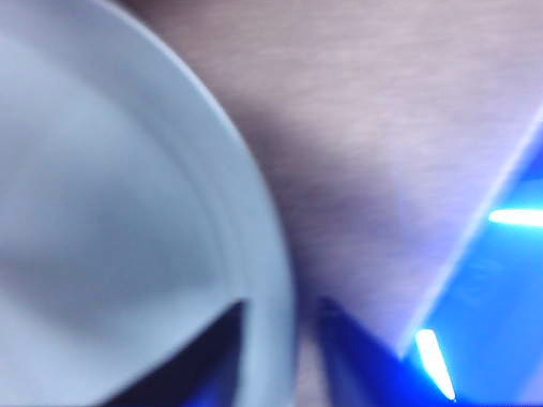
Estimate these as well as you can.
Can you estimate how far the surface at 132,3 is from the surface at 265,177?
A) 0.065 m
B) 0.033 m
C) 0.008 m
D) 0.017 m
A) 0.065 m

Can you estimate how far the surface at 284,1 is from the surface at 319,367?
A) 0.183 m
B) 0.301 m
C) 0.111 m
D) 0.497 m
C) 0.111 m

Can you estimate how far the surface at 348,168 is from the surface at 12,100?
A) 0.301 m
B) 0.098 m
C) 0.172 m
B) 0.098 m

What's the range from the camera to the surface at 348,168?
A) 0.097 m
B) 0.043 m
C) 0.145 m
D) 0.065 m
C) 0.145 m

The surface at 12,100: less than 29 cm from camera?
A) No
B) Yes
B) Yes

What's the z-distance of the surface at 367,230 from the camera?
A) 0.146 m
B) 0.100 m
A) 0.146 m

